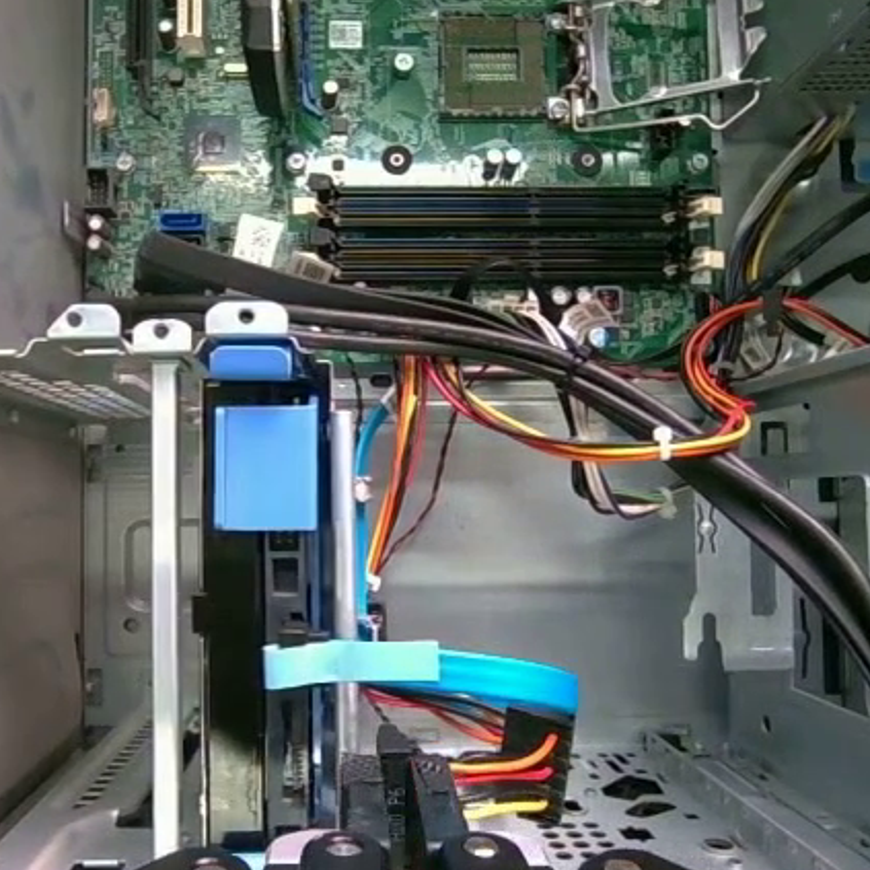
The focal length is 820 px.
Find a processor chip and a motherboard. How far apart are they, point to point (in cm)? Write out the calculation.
Processor chip: pixel (492, 75), depth: about 31.7 cm
Motherboard: pixel (373, 126), depth: about 31.6 cm
Gap in the image plane: about 5.1 cm
Depth gap = 31.7 - 31.6 = 0.1 cm
Distance = sqrt(gap in the image plane^2 + depth gap^2) = sqrt(5.1^2 + 0.1^2) = 5.1 cm
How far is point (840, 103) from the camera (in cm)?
29.9
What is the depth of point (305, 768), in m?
0.175
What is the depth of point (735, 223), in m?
0.325
